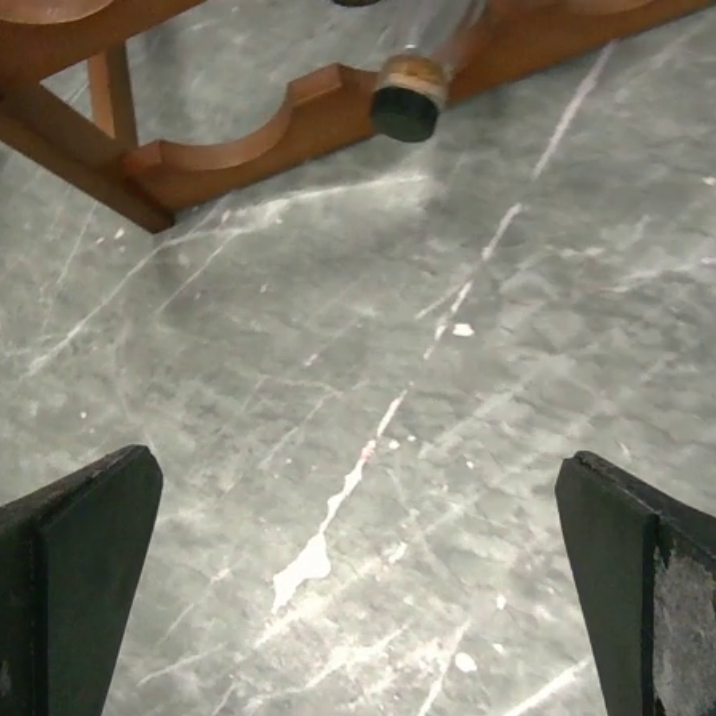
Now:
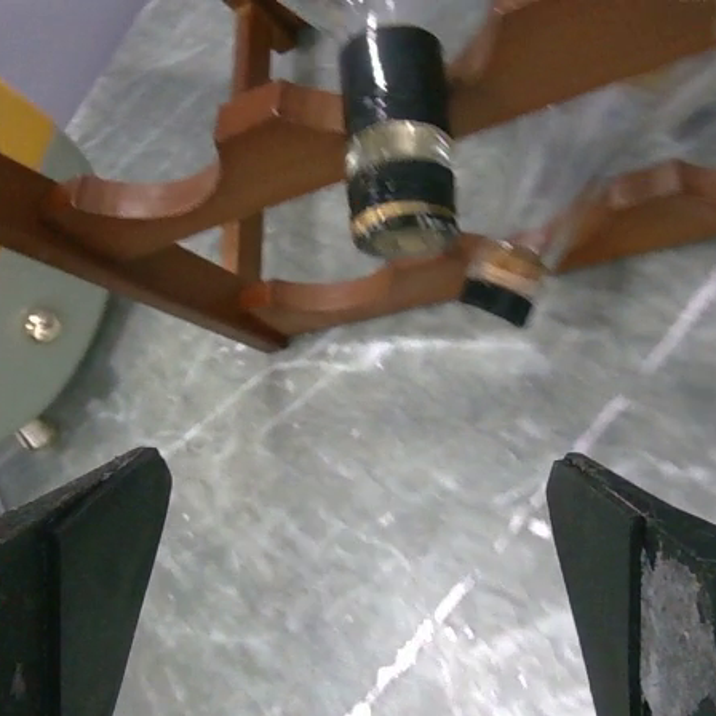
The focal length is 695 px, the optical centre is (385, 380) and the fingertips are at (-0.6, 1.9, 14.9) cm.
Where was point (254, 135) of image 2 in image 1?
out of view
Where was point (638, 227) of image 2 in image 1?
[509, 56]
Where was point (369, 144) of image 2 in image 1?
out of view
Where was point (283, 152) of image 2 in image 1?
out of view
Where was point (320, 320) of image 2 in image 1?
[208, 189]
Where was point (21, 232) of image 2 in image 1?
out of view
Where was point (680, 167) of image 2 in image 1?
out of view
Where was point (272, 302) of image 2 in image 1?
[160, 163]
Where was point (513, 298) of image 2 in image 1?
[424, 102]
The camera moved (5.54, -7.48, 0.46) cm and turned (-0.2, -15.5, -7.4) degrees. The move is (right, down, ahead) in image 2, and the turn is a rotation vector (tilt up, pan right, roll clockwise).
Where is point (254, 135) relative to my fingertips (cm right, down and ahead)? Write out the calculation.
In image 1: out of view, so can't triangulate
Estimated depth ≈ 21.4 cm
Right of the camera = (x - centre x) · depth / focal length = (254 - 385) · 21.4 / 695 = -4.0 cm
Down from the camera = (y - centre y) · depth / focal length = (135 - 380) · 21.4 / 695 = -7.5 cm
Offset = (right, down, depth) - fingertips = (-4.0, -7.5, 21.4) - (-0.6, 1.9, 14.9) = (-3.4, -9.4, 6.5) cm
Would closing now pinch that exact spot? no
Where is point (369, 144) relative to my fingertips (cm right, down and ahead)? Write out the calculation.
In image 1: out of view, so can't triangulate
Estimated depth ≈ 17.6 cm
Right of the camera = (x - centre x) · depth / focal length = (369 - 385) · 17.6 / 695 = -0.4 cm
Down from the camera = (y - centre y) · depth / focal length = (144 - 380) · 17.6 / 695 = -6.0 cm
Offset = (right, down, depth) - fingertips = (-0.4, -6.0, 17.6) - (-0.6, 1.9, 14.9) = (0.2, -7.9, 2.7) cm
Would closing now pinch that exact spot? no
